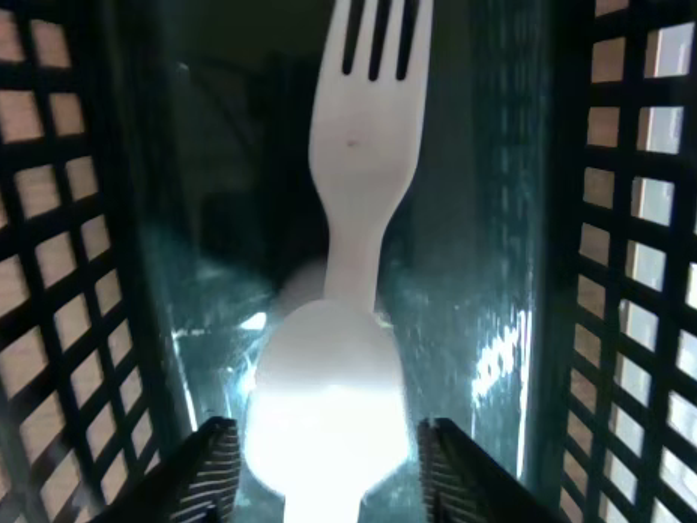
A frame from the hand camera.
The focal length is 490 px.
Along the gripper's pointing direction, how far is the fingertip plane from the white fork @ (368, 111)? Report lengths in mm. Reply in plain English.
Along where the gripper points, the separation between its tips and the white fork @ (368, 111) is 45 millimetres.

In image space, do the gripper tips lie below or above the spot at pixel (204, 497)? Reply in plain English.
The gripper tips appear above the spot at pixel (204, 497) in the 2D image.

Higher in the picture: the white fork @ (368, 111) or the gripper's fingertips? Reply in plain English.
The white fork @ (368, 111) is higher in the picture.

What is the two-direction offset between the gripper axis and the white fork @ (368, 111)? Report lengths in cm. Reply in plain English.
To line the gripper up with the white fork @ (368, 111) in its own frame, it should move 1.1 centimetres to the right and 5.6 centimetres up.

